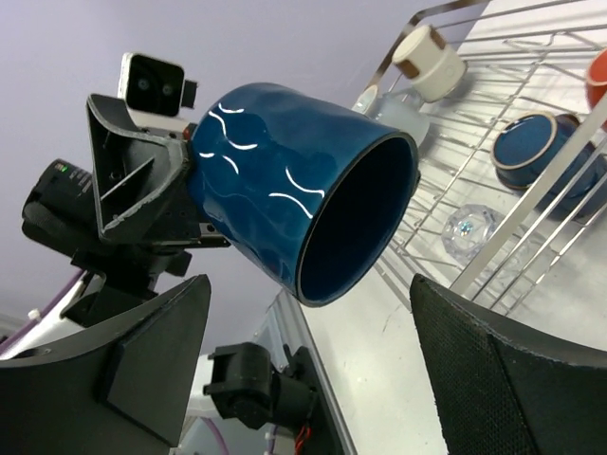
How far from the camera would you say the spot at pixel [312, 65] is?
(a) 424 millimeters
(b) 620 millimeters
b
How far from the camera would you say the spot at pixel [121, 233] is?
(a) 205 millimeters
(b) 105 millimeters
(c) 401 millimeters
a
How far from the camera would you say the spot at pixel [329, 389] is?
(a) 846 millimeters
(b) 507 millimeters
b
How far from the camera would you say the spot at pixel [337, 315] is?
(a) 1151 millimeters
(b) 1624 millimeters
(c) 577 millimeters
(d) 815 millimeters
c
